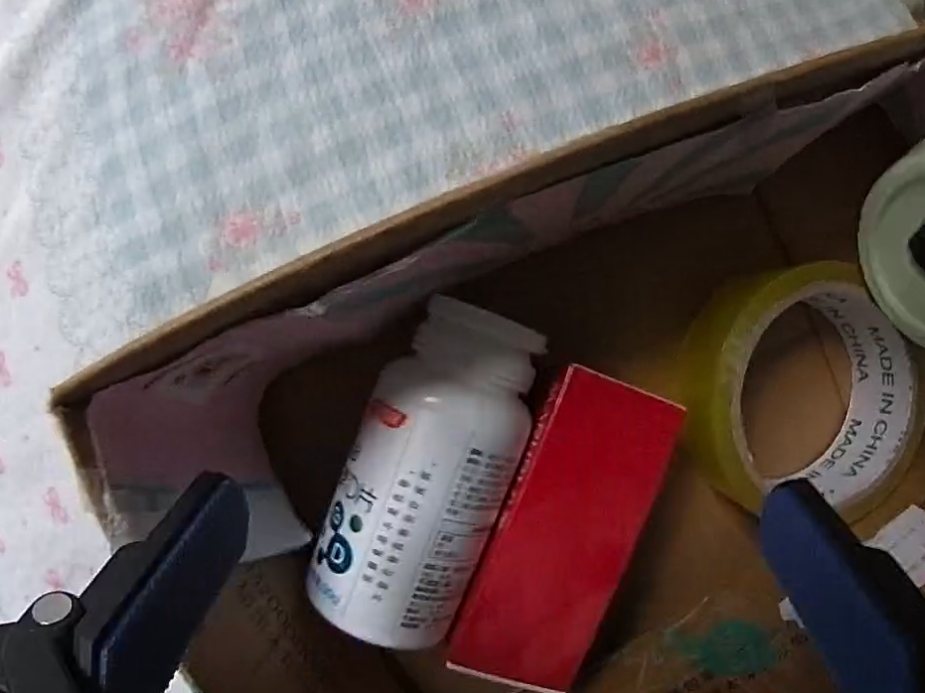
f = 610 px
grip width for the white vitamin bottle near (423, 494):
1.8 inches
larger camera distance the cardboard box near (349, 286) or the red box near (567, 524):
The red box
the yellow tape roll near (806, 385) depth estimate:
8.9 inches
